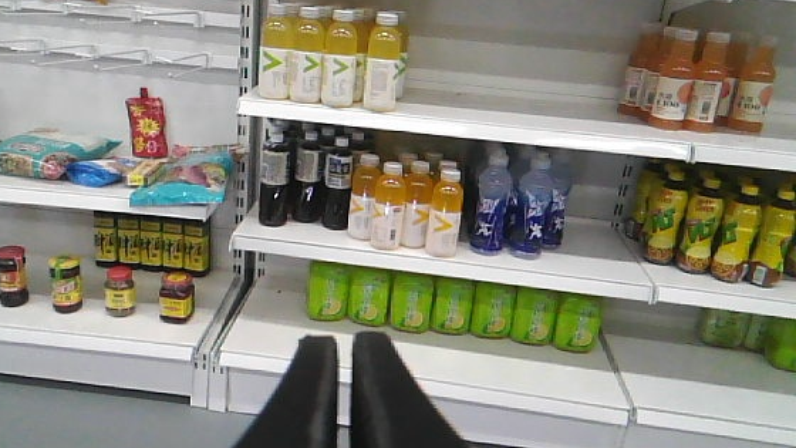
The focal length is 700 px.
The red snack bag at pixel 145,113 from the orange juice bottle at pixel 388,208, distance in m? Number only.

0.697

